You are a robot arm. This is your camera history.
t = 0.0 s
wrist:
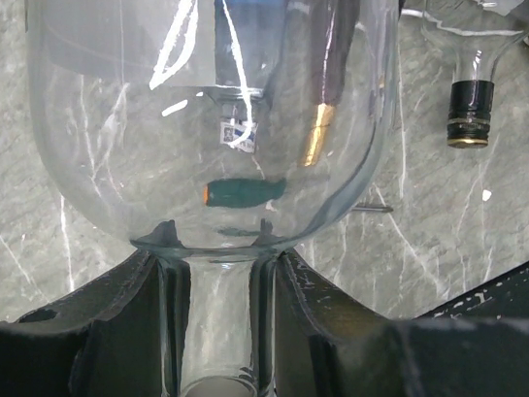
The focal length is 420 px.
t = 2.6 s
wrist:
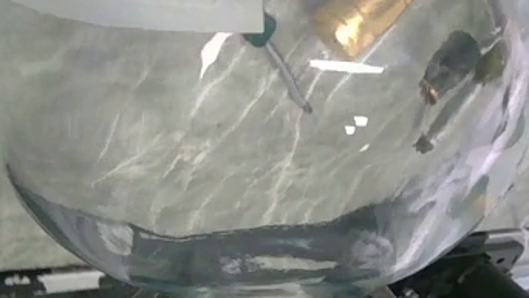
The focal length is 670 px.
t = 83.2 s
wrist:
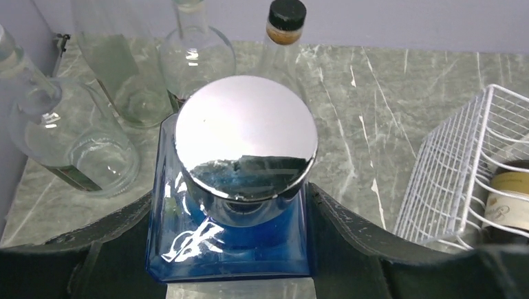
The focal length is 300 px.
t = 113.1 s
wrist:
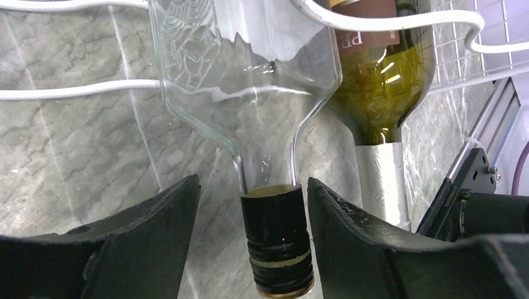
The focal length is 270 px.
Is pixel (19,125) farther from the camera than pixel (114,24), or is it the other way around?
Pixel (114,24)
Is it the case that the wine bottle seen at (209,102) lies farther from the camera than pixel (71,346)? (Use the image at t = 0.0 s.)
Yes
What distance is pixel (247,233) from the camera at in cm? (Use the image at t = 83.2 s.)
About 10.0 cm
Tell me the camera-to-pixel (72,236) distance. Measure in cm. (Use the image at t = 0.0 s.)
About 32.6 cm
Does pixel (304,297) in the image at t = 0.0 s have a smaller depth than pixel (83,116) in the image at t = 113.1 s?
Yes
